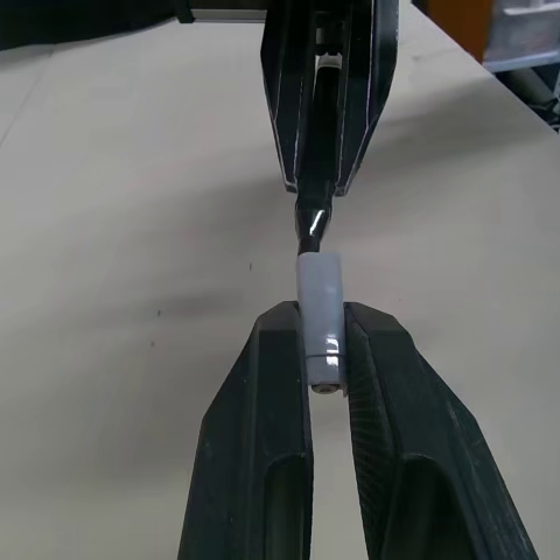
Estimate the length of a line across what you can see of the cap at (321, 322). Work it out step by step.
Real size ~ 2.9 cm
Opposite edges: (317, 252), (327, 393)
Size in the image = sqrt((327 - 317)**2 + (393 - 252)**2) = 141 px
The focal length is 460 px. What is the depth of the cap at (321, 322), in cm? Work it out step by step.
Depth = focal length * real size / size in the image = 460 * 2.9 / 141 = 9.5 cm
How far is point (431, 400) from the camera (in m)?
0.066
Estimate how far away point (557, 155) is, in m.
0.264
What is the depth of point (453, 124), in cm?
30.1
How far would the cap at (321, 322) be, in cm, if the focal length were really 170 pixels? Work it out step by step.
Depth = focal length * real size / size in the image = 170 * 2.9 / 141 = 3.5 cm
